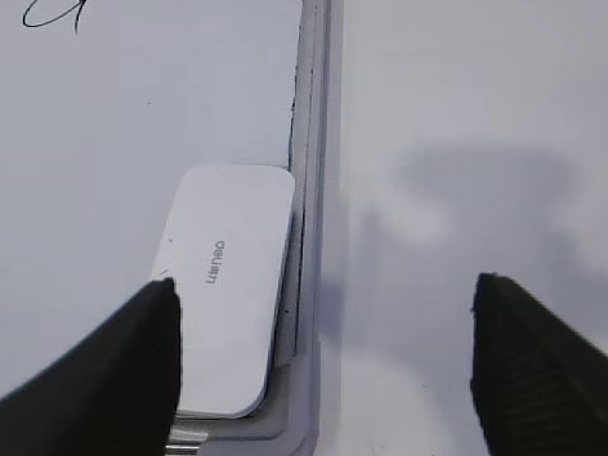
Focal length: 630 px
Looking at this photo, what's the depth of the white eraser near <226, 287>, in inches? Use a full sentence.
The white eraser near <226, 287> is at a depth of 11.9in.
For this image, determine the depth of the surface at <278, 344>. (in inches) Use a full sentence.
The camera sees the surface at <278, 344> at a depth of 12.4in.
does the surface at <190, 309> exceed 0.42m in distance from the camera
nope
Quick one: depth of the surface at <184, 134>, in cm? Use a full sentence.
Along the camera's viewing axis, the surface at <184, 134> is 39.6cm out.
